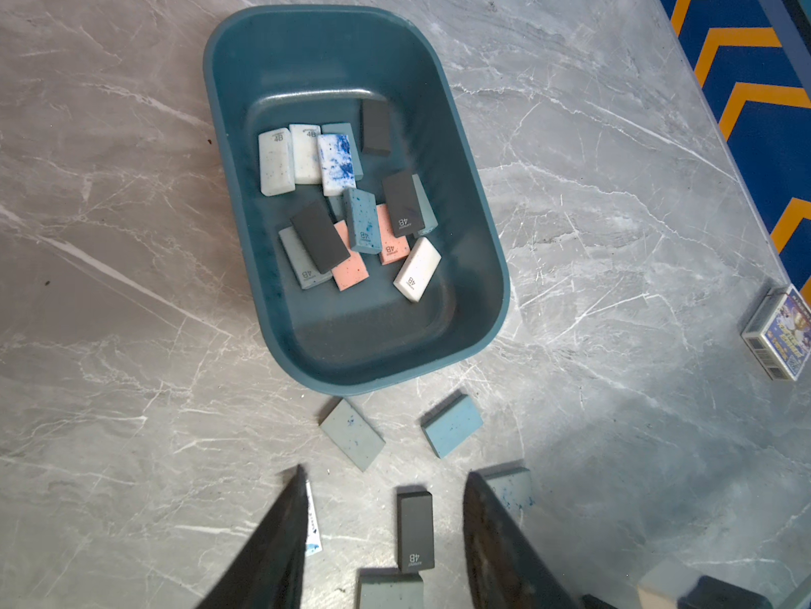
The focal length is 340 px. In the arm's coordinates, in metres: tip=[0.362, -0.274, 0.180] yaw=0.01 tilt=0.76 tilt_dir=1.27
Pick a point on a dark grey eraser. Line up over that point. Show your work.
Dark grey eraser: pixel (313, 225)
Where the gripper would land: (328, 432)
Offset right in the image: about -0.019 m
Offset up in the image: about 0.135 m
Image right, in the arm's axes = (cos(yaw), sin(yaw)) = (cos(0.01), sin(0.01)) = (1.000, 0.010)
Image up, in the arm's axes = (-sin(yaw), cos(yaw)) = (-0.010, 1.000)
Move = offset right * image right + offset up * image up = -0.019 * (1.000, 0.010) + 0.135 * (-0.010, 1.000) = (-0.020, 0.135) m
New position = tip + move = (0.362, -0.274) + (-0.020, 0.135) = (0.342, -0.139) m
Distance to move = sqrt((-0.020)^2 + 0.135^2) = 0.136 m
Lined up already (within 0.02 m)? 0.136 >= 0.02, so no
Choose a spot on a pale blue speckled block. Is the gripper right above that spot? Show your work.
Pale blue speckled block: pixel (458, 421)
Where the gripper would land: (328, 432)
Offset right in the image: about 0.099 m
Offset up in the image: about 0.004 m
Image right, in the arm's axes = (cos(yaw), sin(yaw)) = (cos(0.01), sin(0.01)) = (1.000, 0.010)
Image up, in the arm's axes = (-sin(yaw), cos(yaw)) = (-0.010, 1.000)
Move = offset right * image right + offset up * image up = 0.099 * (1.000, 0.010) + 0.004 * (-0.010, 1.000) = (0.099, 0.005) m
New position = tip + move = (0.362, -0.274) + (0.099, 0.005) = (0.461, -0.269) m
Distance to move = sqrt(0.099^2 + 0.005^2) = 0.099 m
Lined up (within 0.02 m)? 0.099 >= 0.02, so no
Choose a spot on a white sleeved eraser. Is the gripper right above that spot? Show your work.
White sleeved eraser: pixel (303, 132)
Where the gripper would land: (328, 432)
Offset right in the image: about -0.030 m
Offset up in the image: about 0.213 m
Image right, in the arm's axes = (cos(yaw), sin(yaw)) = (cos(0.01), sin(0.01)) = (1.000, 0.010)
Image up, in the arm's axes = (-sin(yaw), cos(yaw)) = (-0.010, 1.000)
Move = offset right * image right + offset up * image up = -0.030 * (1.000, 0.010) + 0.213 * (-0.010, 1.000) = (-0.032, 0.213) m
New position = tip + move = (0.362, -0.274) + (-0.032, 0.213) = (0.330, -0.061) m
Distance to move = sqrt((-0.032)^2 + 0.213^2) = 0.215 m
Lined up (within 0.02 m)? 0.215 >= 0.02, so no
